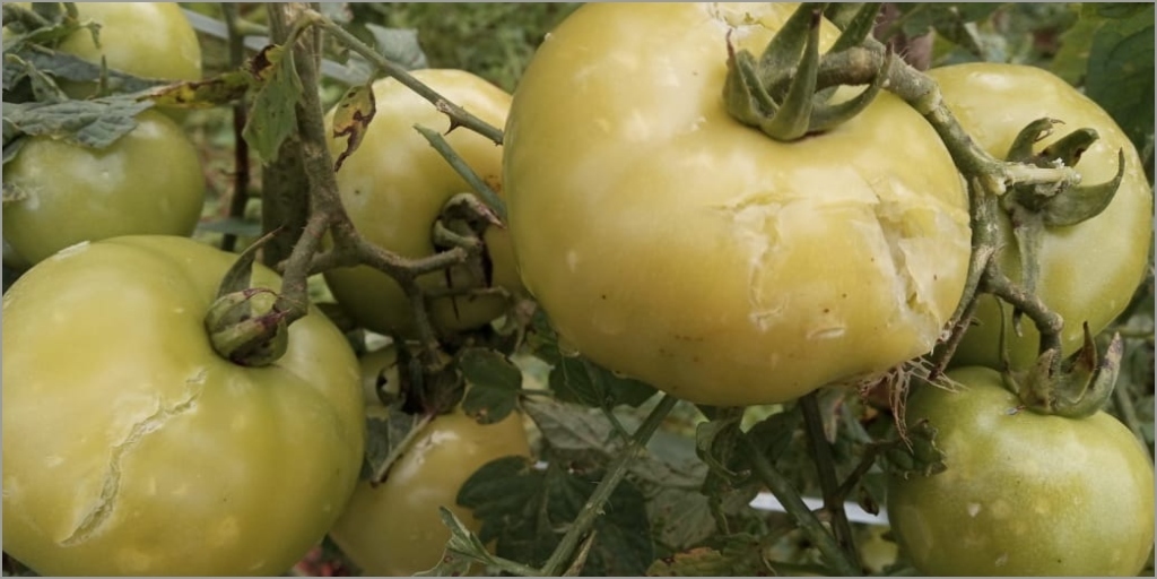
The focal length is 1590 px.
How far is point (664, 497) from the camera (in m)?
0.452
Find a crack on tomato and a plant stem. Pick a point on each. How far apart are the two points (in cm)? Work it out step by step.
Crack on tomato: at (123, 451), depth ≈ 31.9 cm
Plant stem: at (407, 80), depth ≈ 34.3 cm
Difference in the image plane ≈ 9.5 cm
Depth difference = 34.3 − 31.9 = 2.4 cm
Straight-line distance = √(difference in the image plane² + depth difference²) = √(9.5² + 2.4²) = 9.8 cm
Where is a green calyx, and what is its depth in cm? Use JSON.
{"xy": [1052, 197], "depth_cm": 32.8}
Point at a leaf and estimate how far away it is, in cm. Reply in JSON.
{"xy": [275, 105], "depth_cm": 34.1}
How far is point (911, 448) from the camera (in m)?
0.337
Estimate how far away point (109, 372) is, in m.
0.321
